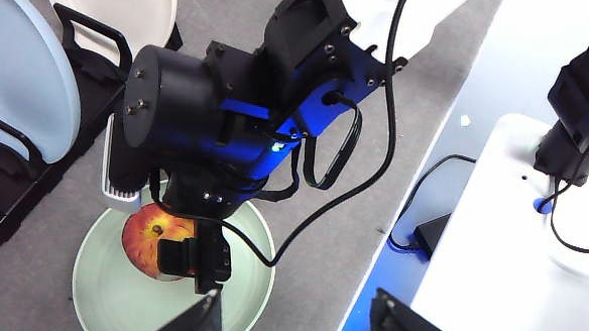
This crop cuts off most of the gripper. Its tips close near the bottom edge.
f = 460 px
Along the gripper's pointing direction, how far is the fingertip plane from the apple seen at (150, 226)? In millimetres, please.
Close to 280 mm.
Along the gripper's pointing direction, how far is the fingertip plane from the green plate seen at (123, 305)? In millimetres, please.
Close to 300 mm.
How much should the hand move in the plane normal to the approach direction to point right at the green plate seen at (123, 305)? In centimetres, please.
Move 17.8 cm left and 18.1 cm down.
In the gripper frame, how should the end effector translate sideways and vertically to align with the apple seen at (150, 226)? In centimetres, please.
Shift 13.4 cm left and 8.6 cm down.
